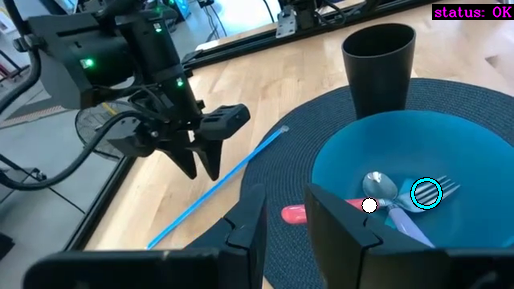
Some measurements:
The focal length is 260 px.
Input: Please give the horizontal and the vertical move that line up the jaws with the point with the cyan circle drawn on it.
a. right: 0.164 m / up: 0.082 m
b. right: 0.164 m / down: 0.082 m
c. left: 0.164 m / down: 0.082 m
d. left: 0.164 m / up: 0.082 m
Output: b. right: 0.164 m / down: 0.082 m
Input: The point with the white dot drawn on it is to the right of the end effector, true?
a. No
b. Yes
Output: b. Yes
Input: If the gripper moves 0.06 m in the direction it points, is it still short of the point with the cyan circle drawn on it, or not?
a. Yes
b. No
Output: a. Yes
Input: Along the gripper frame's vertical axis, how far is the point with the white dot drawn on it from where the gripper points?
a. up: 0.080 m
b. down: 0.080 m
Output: b. down: 0.080 m
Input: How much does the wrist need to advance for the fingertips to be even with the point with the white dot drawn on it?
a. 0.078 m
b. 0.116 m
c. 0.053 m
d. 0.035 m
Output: b. 0.116 m
